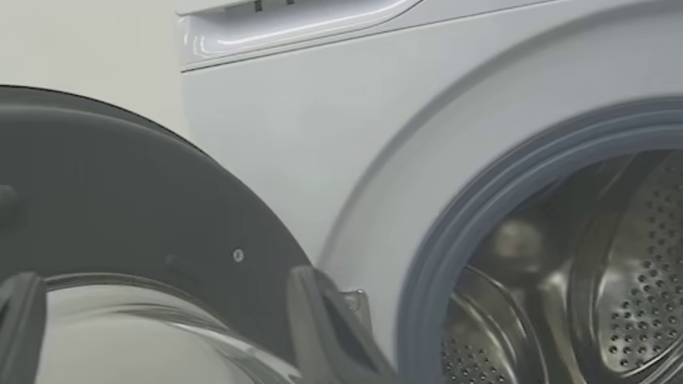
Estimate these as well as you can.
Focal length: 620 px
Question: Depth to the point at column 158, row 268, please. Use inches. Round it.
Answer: 12 in.

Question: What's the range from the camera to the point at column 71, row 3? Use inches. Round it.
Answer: 42 in.

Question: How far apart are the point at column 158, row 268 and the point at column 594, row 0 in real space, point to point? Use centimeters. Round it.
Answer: 32 cm.

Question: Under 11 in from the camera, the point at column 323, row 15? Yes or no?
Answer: No.

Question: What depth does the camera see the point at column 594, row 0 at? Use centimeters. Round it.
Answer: 44 cm.

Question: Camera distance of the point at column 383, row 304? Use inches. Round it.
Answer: 19 in.

